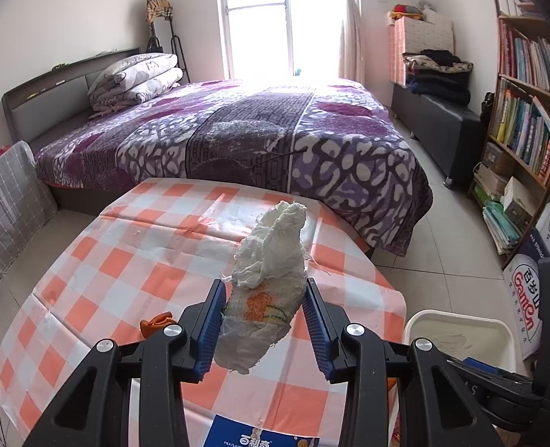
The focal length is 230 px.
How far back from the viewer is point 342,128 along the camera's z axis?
0.520m

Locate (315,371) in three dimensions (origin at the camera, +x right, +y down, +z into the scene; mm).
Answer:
(46, 159, 215)

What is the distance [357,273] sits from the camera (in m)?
0.335

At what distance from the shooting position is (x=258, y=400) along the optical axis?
0.628ft

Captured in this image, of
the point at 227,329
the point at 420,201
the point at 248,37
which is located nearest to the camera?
the point at 227,329

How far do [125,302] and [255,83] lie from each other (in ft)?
4.544

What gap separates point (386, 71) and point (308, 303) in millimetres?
2526

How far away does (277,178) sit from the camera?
49.8cm

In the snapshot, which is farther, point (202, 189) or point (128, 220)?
point (202, 189)

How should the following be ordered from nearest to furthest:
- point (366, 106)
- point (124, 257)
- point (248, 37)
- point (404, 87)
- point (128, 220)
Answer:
1. point (124, 257)
2. point (128, 220)
3. point (366, 106)
4. point (404, 87)
5. point (248, 37)

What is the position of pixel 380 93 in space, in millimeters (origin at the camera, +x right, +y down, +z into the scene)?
(1081, -1324, 1948)

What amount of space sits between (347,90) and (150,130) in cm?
87.9

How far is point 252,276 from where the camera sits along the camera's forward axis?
0.334 ft

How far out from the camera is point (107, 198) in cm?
72.4

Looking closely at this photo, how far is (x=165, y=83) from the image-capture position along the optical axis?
1.461m

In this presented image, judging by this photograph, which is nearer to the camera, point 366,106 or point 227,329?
point 227,329

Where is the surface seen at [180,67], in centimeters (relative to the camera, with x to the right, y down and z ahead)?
(-106.9, -183.4, 213.6)

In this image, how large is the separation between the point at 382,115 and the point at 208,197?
1.970 ft

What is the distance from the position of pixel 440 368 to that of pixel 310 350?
0.208 meters

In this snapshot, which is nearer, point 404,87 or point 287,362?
point 287,362

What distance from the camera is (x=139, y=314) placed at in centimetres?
26.5

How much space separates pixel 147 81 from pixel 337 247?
1.771 meters

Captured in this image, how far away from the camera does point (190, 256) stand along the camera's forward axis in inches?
13.42
